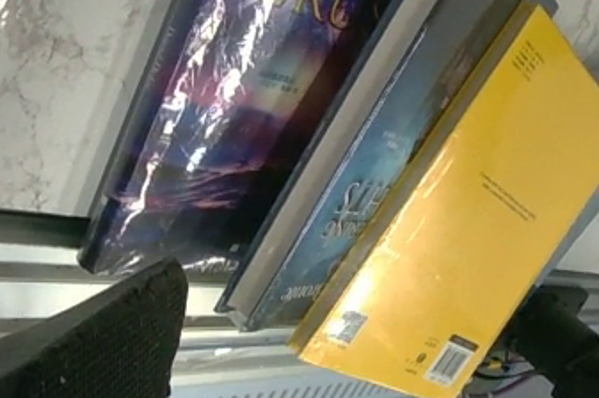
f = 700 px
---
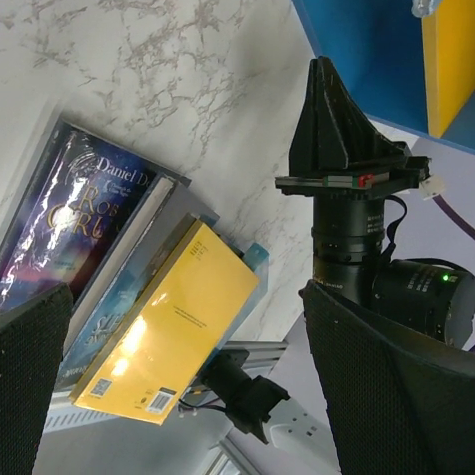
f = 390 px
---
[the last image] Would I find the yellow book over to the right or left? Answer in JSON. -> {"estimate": "left"}
